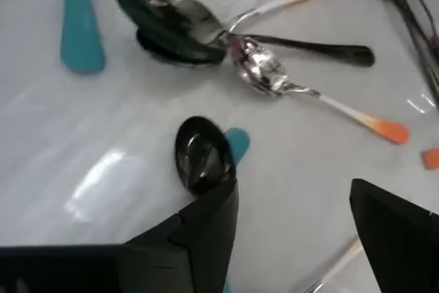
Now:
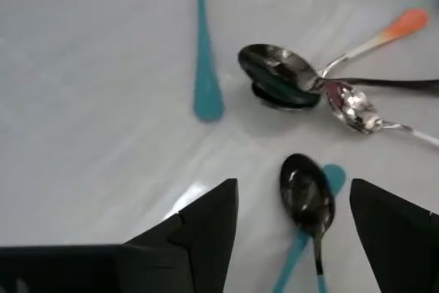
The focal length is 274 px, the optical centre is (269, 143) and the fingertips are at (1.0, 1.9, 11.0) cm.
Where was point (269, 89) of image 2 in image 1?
[160, 39]
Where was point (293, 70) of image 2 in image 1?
[190, 18]
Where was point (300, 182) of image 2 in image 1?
[200, 148]
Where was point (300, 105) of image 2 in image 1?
[199, 60]
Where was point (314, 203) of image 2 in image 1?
[215, 171]
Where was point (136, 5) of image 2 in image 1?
out of view
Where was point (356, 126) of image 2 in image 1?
[262, 87]
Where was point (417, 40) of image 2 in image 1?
[331, 3]
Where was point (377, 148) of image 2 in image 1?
[284, 111]
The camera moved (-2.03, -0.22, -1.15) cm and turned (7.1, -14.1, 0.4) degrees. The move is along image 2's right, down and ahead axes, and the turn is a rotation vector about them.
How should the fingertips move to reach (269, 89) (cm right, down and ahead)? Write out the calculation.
Same point in image 1: (160, 39)
Lens distortion: small
Corrected for the turn = (160, 39) rotated by (-7.1, 14.1, -0.4) degrees = (234, 82)
Parallax in x = 234 - 269 = -35 px
Pixels from centre = 234 - 269 = -35 px
Depth = (focal length * move right - pixels from centre * move ahead) / parallax = (274 * (-2.03) - (-35) * (-1.15)) / (-35) = (-556.22 - 40.25) / (-35) = -596.47 / (-35) = 17.0 cm
Right of the camera = (x - centre x) * depth / focal length = (269 - 269) * 17.0 / 274 = 0.0 cm
Down from the camera = (y - centre y) * depth / focal length = (89 - 143) * 17.0 / 274 = -3.4 cm
From the fingertips = (right, down, depth) - fingertips = (0.0, -3.4, 17.0) - (1.0, 1.9, 11.0) = (-1.0, -5.3, 6.0) cm
Is that point where the fingertips would close? no
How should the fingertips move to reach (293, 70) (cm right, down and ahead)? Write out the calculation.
Same point in image 1: (190, 18)
Lens distortion: small
Corrected for the turn = (190, 18) rotated by (-7.1, 14.1, -0.4) degrees = (261, 61)
Parallax in x = 261 - 293 = -32 px
Pixels from centre = 261 - 269 = -8 px
Depth = (focal length * move right - pixels from centre * move ahead) / parallax = (274 * (-2.03) - (-8) * (-1.15)) / (-32) = (-556.22 - 9.2) / (-32) = -565.42 / (-32) = 17.7 cm
Right of the camera = (x - centre x) * depth / focal length = (293 - 269) * 17.7 / 274 = 1.6 cm
Down from the camera = (y - centre y) * depth / focal length = (70 - 143) * 17.7 / 274 = -4.7 cm
From the fingertips = (right, down, depth) - fingertips = (1.6, -4.7, 17.7) - (1.0, 1.9, 11.0) = (0.6, -6.6, 6.7) cm
Is that point where the fingertips would close? no
